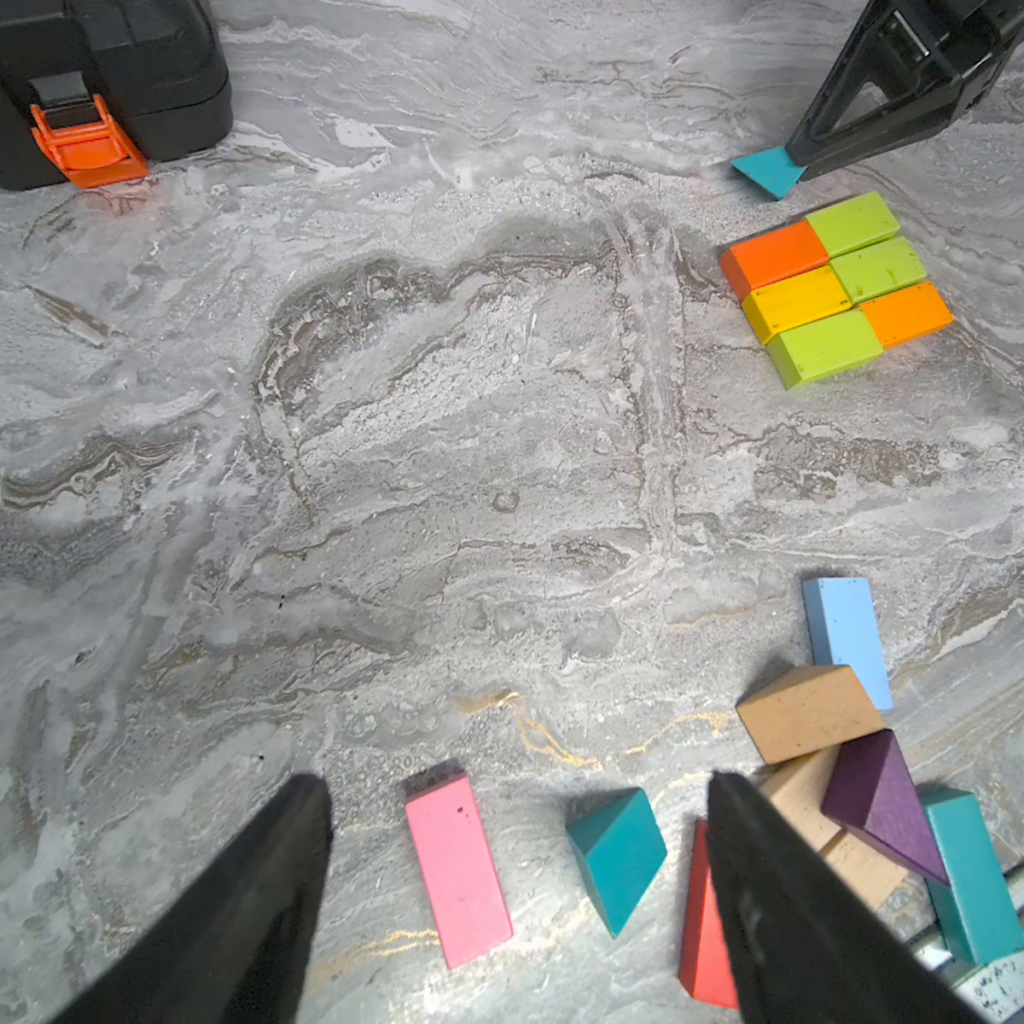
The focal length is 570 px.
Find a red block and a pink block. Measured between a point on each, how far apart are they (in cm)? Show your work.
Red block: at (706, 968), depth ≈ 24.1 cm
Pink block: at (445, 823), depth ≈ 24.3 cm
Difference in the image plane ≈ 12.5 cm
Depth difference = 24.3 - 24.1 = 0.2 cm
Straight-line distance = √(difference in the image plane² + depth difference²) = √(12.5² + 0.2²) = 12.5 cm
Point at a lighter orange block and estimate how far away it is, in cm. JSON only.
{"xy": [905, 314], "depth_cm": 34.7}
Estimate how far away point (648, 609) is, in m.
0.29
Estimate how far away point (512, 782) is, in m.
0.26
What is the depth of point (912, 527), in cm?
32.4
